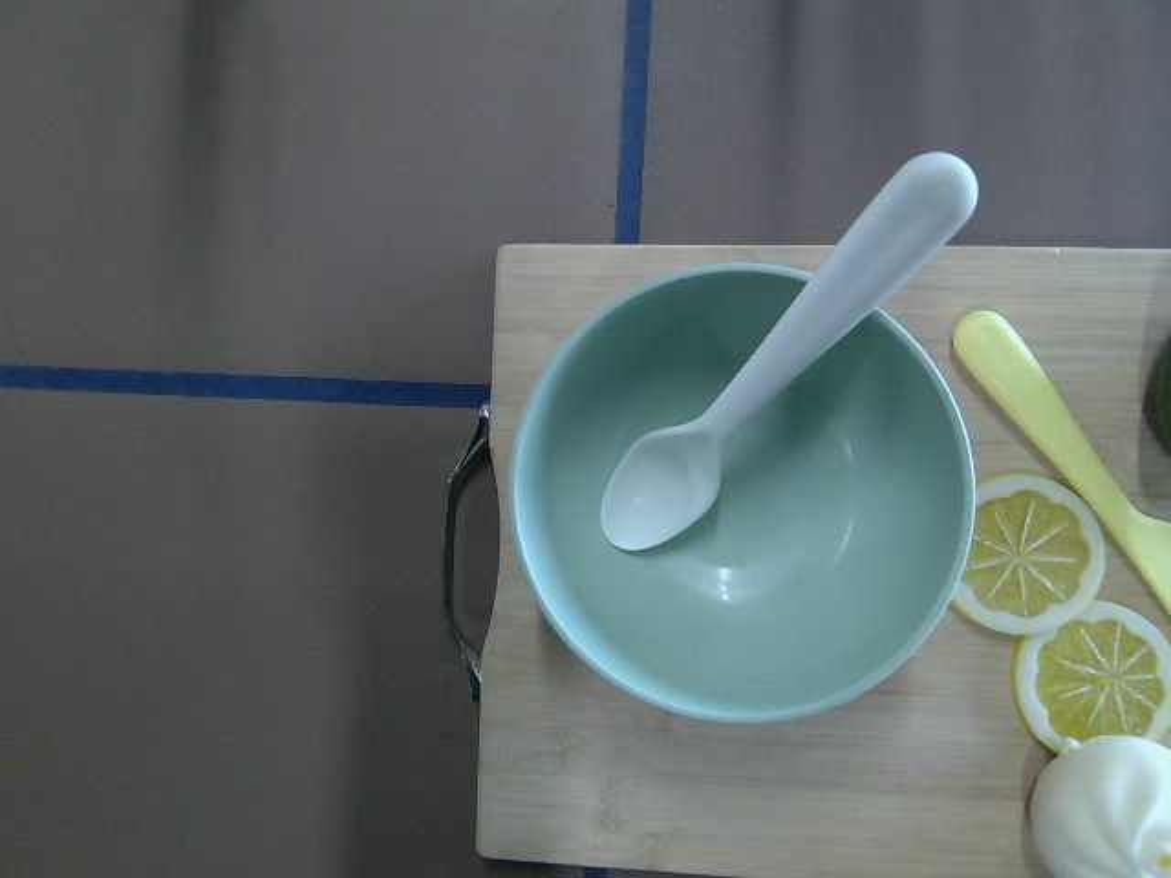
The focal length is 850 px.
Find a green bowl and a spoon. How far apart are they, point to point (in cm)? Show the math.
Green bowl: at (815, 577), depth ≈ 28.5 cm
Spoon: at (665, 483), depth ≈ 29.0 cm
Gap across the image ≈ 5.9 cm
Depth gap = 29.0 - 28.5 = 0.5 cm
Straight-line distance = sqrt(gap across the image^2 + depth gap^2) = sqrt(5.9^2 + 0.5^2) = 5.9 cm
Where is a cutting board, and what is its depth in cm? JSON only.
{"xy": [904, 781], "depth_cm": 31.6}
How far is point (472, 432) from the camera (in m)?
0.347
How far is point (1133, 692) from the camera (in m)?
0.308
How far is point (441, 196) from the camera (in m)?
0.351
